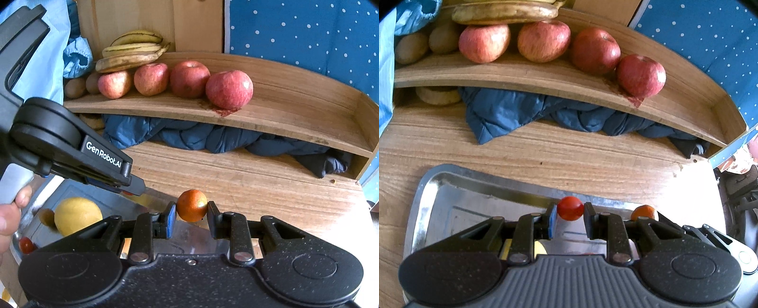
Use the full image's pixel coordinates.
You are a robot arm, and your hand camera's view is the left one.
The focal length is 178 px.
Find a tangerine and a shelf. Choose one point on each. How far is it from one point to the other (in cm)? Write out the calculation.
Tangerine: pixel (192, 205), depth: about 13.7 cm
Shelf: pixel (296, 111), depth: about 25.0 cm
Offset across the image: about 21.2 cm
Depth offset = 25.0 - 13.7 = 11.3 cm
Straight-line distance = sqrt(offset across the image^2 + depth offset^2) = sqrt(21.2^2 + 11.3^2) = 24.0 cm
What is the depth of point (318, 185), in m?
0.225
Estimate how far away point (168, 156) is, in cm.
28.3
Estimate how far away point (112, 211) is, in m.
0.210
